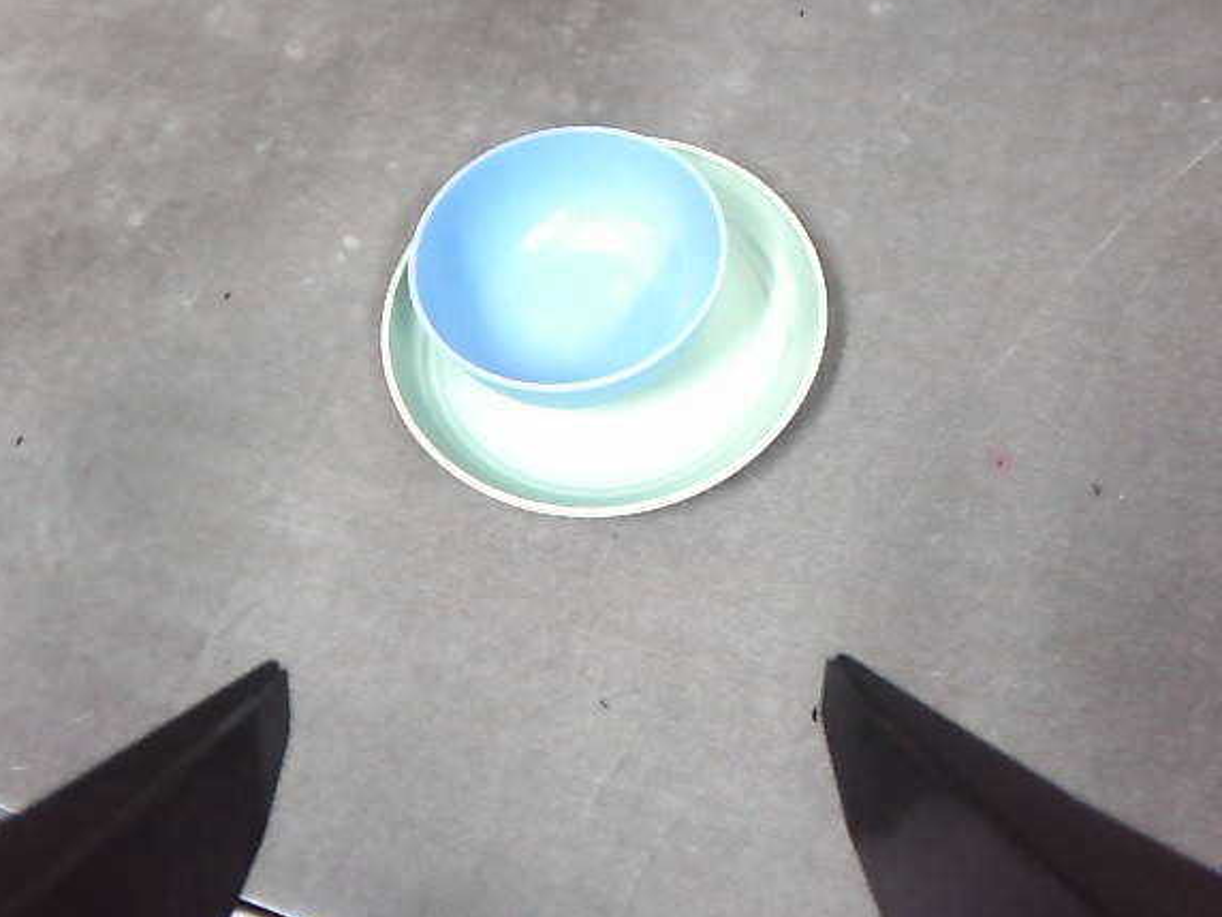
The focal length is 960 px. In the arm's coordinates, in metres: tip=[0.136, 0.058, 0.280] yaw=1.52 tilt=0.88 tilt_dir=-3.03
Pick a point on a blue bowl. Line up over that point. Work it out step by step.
Blue bowl: at (569, 253)
Where the gripper would land: (690, 878)
Offset right in the image ≈ -0.041 m
Offset up in the image ≈ 0.283 m
Image right, in the arm's axes = (cos(yaw), sin(yaw)) = (cos(1.52), sin(1.52)) = (0.051, 0.999)
Image up, in the arm's axes = (-sin(yaw), cos(yaw)) = (-0.999, 0.051)
Move = offset right × image right + offset up × image up = -0.041 × (0.051, 0.999) + 0.283 × (-0.999, 0.051) = (-0.285, -0.027) m
Target = tip + move = (0.136, 0.058) + (-0.285, -0.027) = (-0.149, 0.031) m
Length of the move = √((-0.285)² + (-0.027)²) = 0.286 m
Lined up before moving (within 0.02 m)? 0.286 ≥ 0.02, so no
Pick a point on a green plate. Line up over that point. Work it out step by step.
Green plate: at (646, 449)
Where the gripper would land: (690, 878)
Offset right in the image ≈ -0.008 m
Offset up in the image ≈ 0.172 m
Image right, in the arm's axes = (cos(yaw), sin(yaw)) = (cos(1.52), sin(1.52)) = (0.051, 0.999)
Image up, in the arm's axes = (-sin(yaw), cos(yaw)) = (-0.999, 0.051)
Move = offset right × image right + offset up × image up = -0.008 × (0.051, 0.999) + 0.172 × (-0.999, 0.051) = (-0.172, 0.001) m
Target = tip + move = (0.136, 0.058) + (-0.172, 0.001) = (-0.036, 0.059) m
Length of the move = √((-0.172)² + 0.001²) = 0.172 m
Lined up before moving (within 0.02 m)? 0.172 ≥ 0.02, so no
